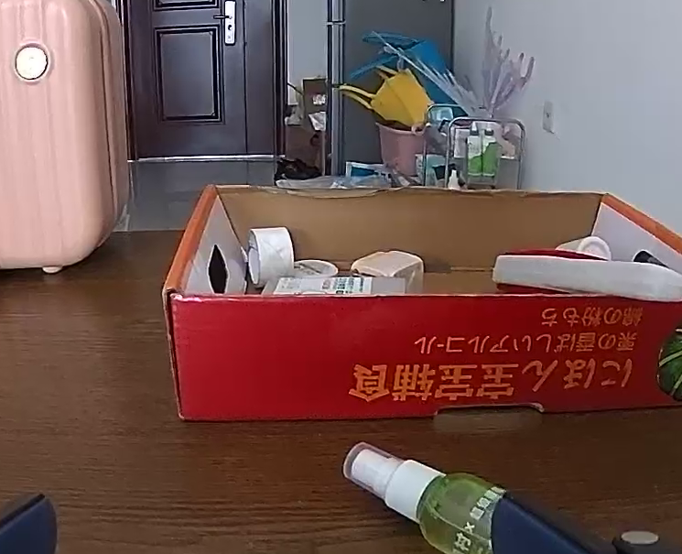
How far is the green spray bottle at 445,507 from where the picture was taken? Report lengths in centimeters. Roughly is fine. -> Close to 25 centimeters.
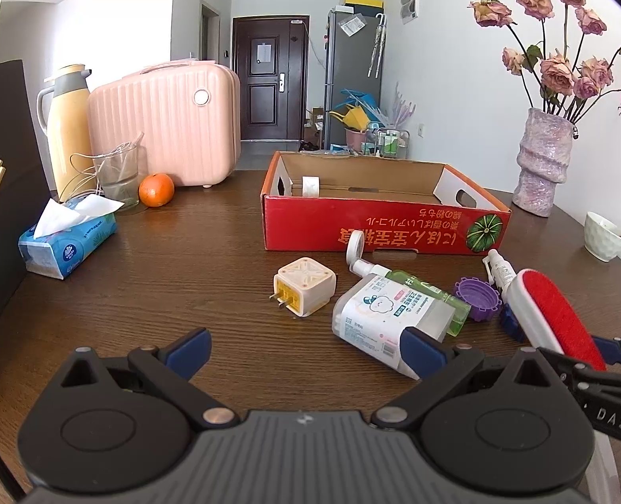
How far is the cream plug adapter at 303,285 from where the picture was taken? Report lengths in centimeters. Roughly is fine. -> Close to 25 centimeters.
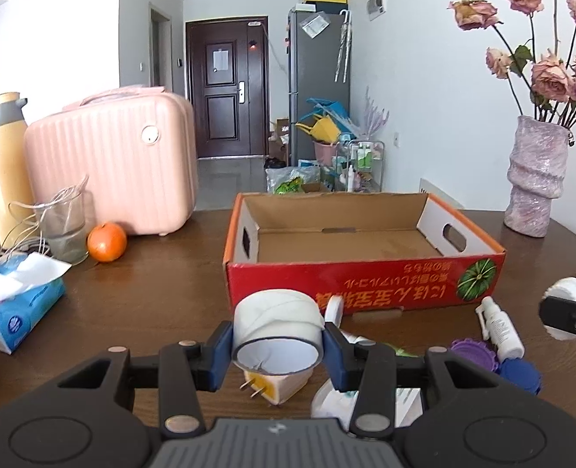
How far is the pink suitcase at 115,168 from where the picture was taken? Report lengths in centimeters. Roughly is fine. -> Close to 46 centimeters.
